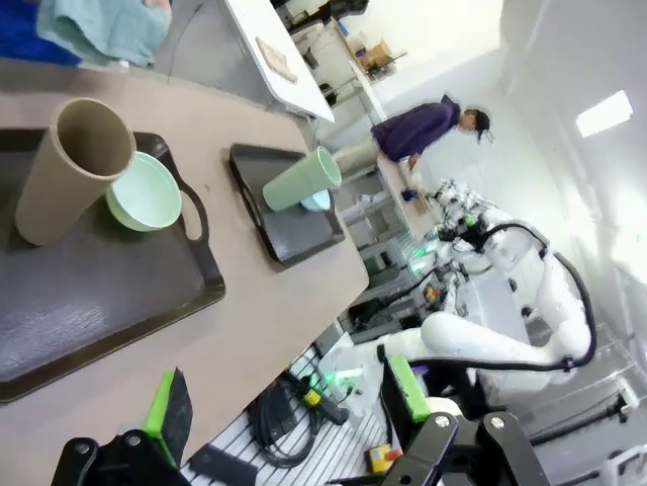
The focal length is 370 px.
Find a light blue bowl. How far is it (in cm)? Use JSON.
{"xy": [145, 197], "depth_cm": 47.5}
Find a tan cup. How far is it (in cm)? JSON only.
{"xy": [86, 149], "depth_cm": 31.6}
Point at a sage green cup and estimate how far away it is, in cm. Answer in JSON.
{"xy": [315, 172], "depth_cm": 72.2}
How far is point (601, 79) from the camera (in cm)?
184.3
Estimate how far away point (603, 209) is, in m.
2.726
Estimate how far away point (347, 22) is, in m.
3.916
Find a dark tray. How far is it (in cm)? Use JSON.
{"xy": [84, 296], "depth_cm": 36.5}
